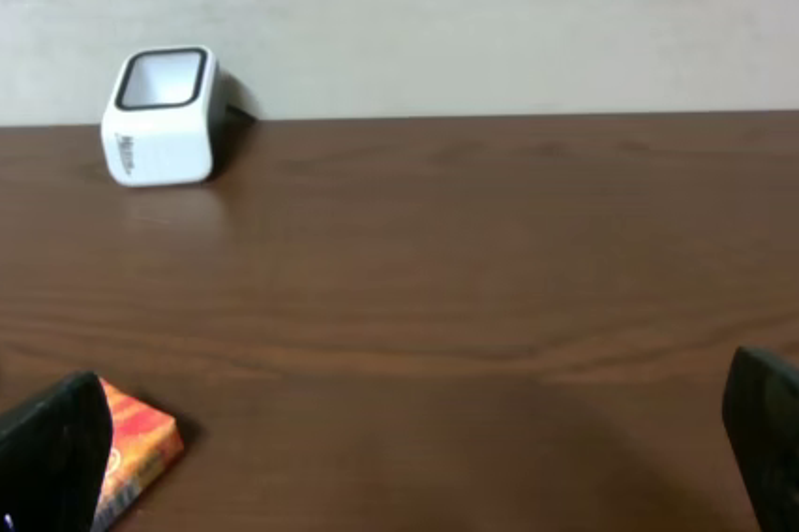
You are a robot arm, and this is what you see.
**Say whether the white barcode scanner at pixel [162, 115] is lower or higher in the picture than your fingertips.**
higher

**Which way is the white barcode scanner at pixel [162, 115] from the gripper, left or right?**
left

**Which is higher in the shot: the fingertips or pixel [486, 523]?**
the fingertips

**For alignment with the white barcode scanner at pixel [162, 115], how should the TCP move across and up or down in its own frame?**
left 195 millimeters; down 73 millimeters

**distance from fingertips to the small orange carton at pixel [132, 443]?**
214 millimeters

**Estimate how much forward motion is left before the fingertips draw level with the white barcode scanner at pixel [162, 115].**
391 millimeters

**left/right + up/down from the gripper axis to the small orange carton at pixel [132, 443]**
left 117 millimeters; down 135 millimeters

